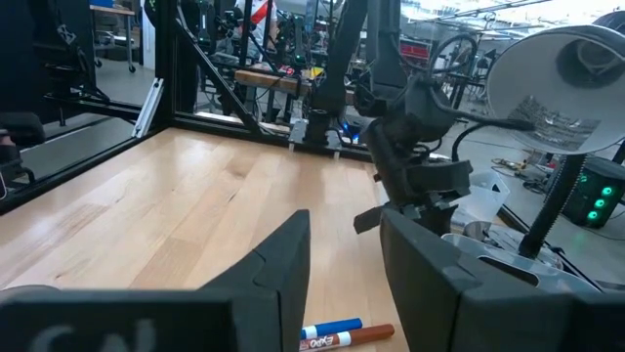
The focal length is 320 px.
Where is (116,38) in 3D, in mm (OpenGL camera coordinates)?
(-2233, 1605, -3677)

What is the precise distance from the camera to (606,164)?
2.378 m

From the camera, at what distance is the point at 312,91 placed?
2.278 ft

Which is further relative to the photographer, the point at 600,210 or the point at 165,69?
the point at 600,210

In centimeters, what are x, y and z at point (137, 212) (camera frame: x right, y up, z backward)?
(-21.8, -4.7, -40.3)

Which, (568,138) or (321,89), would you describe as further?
(321,89)

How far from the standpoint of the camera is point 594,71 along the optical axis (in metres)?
0.304

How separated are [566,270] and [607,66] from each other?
270mm

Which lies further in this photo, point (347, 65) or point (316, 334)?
point (347, 65)

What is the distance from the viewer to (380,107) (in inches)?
16.74

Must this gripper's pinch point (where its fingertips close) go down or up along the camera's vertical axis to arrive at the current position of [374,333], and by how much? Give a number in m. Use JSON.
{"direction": "down", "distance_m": 0.129}

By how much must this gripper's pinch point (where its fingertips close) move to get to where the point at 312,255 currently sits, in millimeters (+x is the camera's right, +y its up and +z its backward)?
(-5, -81, -286)

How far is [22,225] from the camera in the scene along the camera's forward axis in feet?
1.116

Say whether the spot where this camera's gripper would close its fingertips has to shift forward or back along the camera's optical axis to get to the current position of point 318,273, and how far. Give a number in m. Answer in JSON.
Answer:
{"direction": "forward", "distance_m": 0.257}

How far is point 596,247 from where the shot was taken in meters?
2.173

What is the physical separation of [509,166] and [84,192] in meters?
3.846

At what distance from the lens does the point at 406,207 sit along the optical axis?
0.391 meters

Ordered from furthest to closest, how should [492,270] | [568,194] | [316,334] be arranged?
[568,194]
[316,334]
[492,270]

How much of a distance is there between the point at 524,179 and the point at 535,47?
11.786ft

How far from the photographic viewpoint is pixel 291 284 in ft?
0.234

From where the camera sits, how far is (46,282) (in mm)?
281

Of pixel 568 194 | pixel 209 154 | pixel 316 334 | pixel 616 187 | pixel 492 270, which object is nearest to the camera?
pixel 492 270

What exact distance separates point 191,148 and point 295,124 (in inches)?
9.71

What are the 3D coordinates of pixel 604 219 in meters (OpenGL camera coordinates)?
(2.296, -0.338, -2.415)

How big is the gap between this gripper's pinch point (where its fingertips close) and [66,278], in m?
0.304

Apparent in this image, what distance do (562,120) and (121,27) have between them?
4.459 m

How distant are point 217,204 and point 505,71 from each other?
394mm
